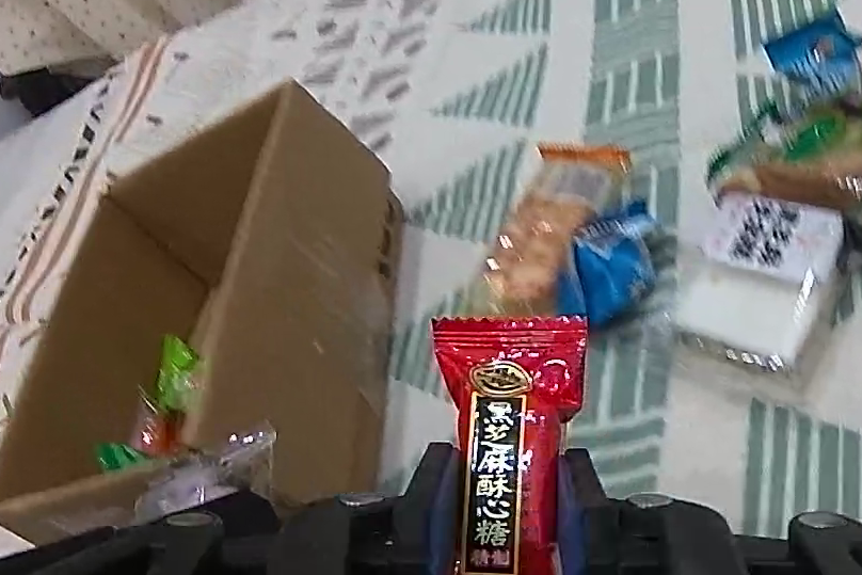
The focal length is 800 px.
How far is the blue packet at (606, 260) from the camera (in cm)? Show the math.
True size ≈ 3.4 cm
Edge pixels: (572, 248), (653, 278)
Size in pixels = √((653 − 572)² + (278 − 248)²) = 86 px
Depth = focal length × true size ÷ size in pixels = 800 × 3.4 ÷ 86 = 31.6 cm
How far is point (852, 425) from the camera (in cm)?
23.5
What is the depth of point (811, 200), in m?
0.273
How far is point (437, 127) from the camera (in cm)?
45.0
